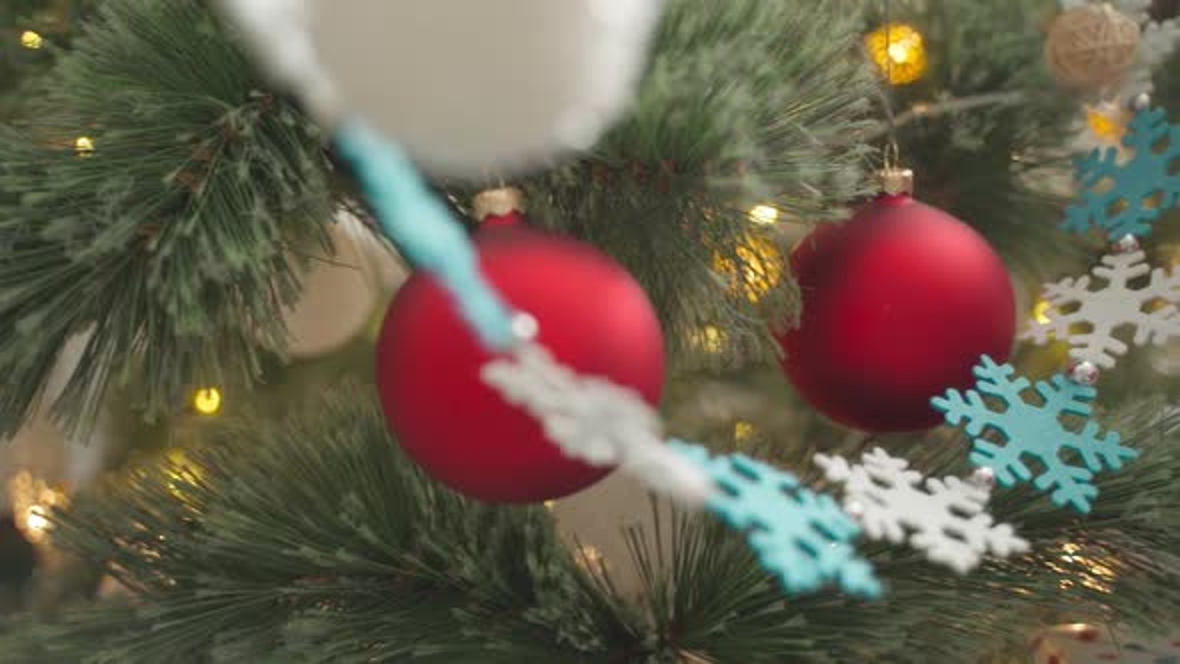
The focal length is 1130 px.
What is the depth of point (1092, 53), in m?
0.500
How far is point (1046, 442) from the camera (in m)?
0.390
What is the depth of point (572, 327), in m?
0.319
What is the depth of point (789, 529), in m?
0.245
